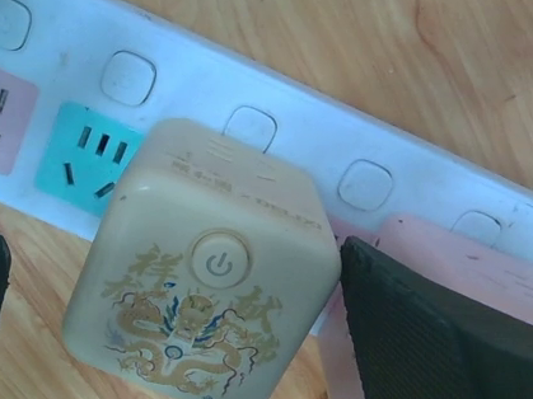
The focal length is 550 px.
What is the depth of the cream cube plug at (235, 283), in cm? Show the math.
True span ≈ 5.5 cm
Endpoints: (100, 225), (315, 318)
Apparent span = sqrt((315 - 100)^2 + (318 - 225)^2) = 234 px
Distance = focal length * true span / apparent span = 550 * 5.5 / 234 = 12.9 cm
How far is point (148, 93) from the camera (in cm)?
17.1
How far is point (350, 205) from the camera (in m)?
0.179
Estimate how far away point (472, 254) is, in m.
0.164
